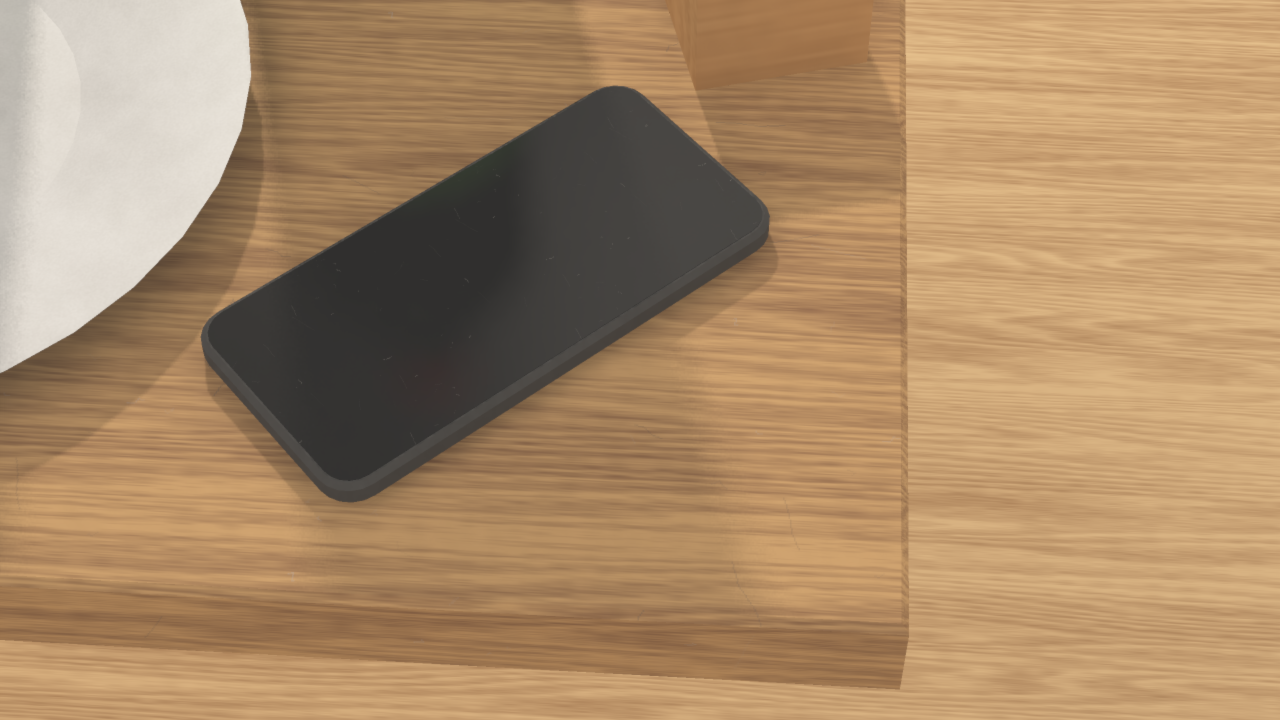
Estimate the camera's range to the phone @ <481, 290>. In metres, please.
0.628
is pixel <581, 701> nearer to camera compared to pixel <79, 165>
no
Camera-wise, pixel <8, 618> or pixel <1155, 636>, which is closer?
pixel <8, 618>
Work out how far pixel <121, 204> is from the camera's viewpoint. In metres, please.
0.641
